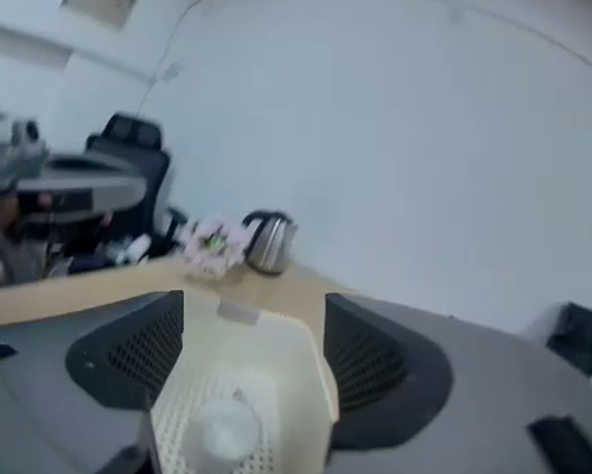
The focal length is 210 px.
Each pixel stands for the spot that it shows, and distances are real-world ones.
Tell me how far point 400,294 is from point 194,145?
134.0cm

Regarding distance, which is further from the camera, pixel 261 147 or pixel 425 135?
pixel 261 147

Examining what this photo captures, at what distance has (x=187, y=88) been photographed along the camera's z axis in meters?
1.122

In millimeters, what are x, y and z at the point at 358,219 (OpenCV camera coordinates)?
(251, -65, 857)

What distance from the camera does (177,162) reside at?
3.930 feet

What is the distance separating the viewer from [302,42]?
2.679 ft

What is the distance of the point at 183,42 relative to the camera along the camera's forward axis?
1.079 metres

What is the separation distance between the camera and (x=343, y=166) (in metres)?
0.851

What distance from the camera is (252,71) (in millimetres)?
935

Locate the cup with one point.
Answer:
[219,432]

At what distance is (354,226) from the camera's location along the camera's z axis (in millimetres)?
865

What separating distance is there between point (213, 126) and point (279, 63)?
52.5 centimetres

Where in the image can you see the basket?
(213, 331)

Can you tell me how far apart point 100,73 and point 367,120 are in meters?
1.688

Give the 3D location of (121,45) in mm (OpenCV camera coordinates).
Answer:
(-1133, -1291, 738)

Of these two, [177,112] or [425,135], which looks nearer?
[425,135]

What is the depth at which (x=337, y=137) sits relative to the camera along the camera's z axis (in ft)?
2.762

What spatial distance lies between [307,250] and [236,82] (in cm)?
101.2
